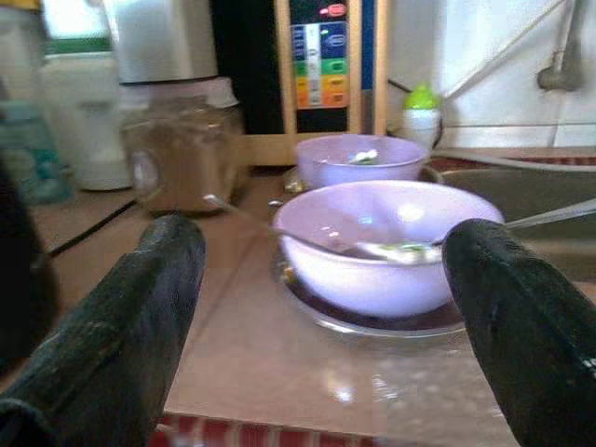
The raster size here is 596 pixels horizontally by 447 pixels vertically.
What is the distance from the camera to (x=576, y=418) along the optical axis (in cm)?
5.6

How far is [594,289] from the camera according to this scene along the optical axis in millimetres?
284

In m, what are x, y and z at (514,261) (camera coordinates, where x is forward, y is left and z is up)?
(0.073, -0.042, -0.007)

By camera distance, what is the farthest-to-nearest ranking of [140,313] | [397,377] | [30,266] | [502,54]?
[502,54] > [30,266] > [397,377] > [140,313]

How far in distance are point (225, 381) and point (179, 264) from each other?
16.6 cm

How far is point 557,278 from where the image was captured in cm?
6.7

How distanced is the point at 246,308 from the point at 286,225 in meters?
0.07

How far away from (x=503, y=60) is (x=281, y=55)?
0.36 m

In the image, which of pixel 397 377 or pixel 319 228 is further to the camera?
pixel 319 228

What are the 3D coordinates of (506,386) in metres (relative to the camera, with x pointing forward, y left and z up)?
(0.071, -0.040, -0.031)

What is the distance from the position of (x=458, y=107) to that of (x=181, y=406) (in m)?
0.60

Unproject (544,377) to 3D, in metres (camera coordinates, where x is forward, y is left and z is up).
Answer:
(0.061, -0.040, -0.025)

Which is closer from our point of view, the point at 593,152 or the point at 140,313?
the point at 140,313

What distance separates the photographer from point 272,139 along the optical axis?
518mm

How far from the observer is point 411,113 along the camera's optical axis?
53.4cm

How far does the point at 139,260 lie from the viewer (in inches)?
3.00

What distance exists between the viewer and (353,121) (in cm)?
49.3

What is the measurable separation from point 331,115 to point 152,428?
18.30 inches

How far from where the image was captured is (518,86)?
592mm

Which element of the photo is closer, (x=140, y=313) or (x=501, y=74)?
(x=140, y=313)

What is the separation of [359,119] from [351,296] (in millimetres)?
331

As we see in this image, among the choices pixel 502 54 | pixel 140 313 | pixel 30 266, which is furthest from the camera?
pixel 502 54

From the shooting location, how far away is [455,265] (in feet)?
0.30
